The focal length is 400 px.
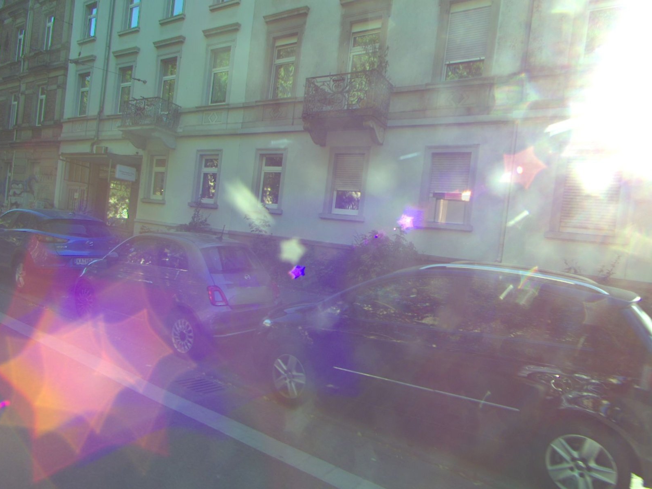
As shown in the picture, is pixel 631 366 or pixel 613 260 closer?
pixel 631 366

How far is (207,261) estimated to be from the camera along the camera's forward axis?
531cm

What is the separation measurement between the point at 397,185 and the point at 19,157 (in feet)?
71.6

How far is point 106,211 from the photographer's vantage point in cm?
1761

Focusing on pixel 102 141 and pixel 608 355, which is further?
pixel 102 141

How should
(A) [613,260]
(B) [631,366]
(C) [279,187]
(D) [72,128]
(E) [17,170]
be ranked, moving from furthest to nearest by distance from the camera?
(E) [17,170], (D) [72,128], (C) [279,187], (A) [613,260], (B) [631,366]

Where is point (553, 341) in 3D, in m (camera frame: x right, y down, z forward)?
(1.71, 0.70, 2.97)

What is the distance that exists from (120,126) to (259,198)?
8.52 metres

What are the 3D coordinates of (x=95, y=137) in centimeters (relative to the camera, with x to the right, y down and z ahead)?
(-1013, -454, 1817)

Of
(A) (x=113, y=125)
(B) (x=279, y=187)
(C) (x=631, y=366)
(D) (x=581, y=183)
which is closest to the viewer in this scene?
(C) (x=631, y=366)

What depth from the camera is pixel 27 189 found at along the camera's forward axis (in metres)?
21.8

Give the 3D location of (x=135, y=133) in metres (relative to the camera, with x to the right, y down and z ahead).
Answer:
(-7.33, -4.12, 15.84)

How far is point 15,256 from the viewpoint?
7843 mm

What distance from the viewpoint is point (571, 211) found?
8.46m

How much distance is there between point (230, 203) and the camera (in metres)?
13.9

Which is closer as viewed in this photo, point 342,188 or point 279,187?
point 342,188

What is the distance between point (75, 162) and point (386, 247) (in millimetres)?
17234

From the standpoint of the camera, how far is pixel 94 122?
18522mm

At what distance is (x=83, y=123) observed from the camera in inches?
746

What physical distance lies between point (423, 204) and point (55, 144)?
18.6 m

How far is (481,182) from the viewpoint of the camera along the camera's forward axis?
31.1ft

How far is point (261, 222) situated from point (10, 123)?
20.8m

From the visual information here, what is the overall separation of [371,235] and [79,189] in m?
15.7
